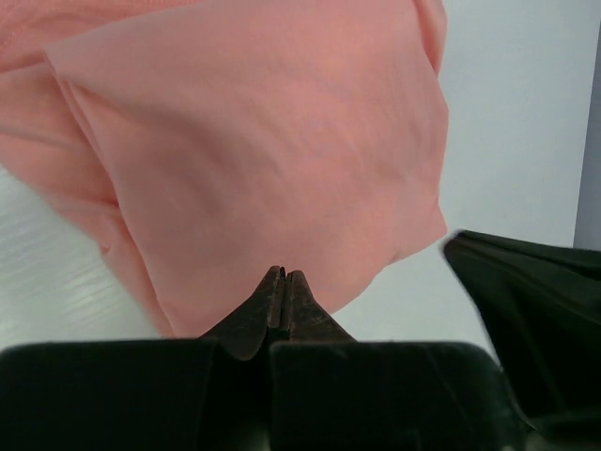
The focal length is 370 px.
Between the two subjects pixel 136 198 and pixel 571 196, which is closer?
pixel 136 198

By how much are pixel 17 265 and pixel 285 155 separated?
13.9cm

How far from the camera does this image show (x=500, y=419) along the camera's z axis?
0.098ft

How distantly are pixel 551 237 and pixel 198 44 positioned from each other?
54.1 cm

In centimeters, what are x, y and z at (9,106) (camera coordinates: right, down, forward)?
(-11.7, -4.9, 14.5)

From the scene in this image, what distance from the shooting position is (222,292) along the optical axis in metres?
0.204

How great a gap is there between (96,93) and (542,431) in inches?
8.35

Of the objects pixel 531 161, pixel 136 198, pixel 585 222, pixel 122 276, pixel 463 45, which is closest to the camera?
pixel 136 198

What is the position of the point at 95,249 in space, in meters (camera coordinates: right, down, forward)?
(-0.107, 0.010, 0.188)

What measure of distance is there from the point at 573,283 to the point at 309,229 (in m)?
0.130

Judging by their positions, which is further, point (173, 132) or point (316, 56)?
point (316, 56)

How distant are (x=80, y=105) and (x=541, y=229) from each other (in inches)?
21.12

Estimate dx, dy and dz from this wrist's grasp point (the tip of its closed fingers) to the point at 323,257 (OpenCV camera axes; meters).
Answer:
(0.018, 0.000, 0.078)

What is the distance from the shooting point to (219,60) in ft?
0.532

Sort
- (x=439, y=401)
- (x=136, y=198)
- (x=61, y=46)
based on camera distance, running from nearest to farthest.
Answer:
1. (x=439, y=401)
2. (x=61, y=46)
3. (x=136, y=198)

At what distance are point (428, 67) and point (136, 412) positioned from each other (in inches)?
10.15

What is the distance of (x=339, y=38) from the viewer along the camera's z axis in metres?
0.190

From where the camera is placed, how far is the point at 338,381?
0.104 feet

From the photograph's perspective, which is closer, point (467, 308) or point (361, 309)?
point (361, 309)

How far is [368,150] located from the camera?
0.223 m

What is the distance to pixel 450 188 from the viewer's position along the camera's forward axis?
34.7 centimetres

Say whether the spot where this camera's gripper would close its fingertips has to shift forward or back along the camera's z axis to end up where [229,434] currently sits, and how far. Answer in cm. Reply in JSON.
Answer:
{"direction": "back", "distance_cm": 9.8}

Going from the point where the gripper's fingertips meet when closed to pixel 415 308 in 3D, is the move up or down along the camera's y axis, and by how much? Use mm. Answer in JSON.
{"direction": "down", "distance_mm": 62}

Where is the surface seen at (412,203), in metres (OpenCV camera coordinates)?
(0.078, -0.020, 0.262)

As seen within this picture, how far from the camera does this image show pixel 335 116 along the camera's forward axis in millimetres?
204

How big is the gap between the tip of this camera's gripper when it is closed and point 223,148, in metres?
0.067

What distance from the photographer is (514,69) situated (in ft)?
1.166
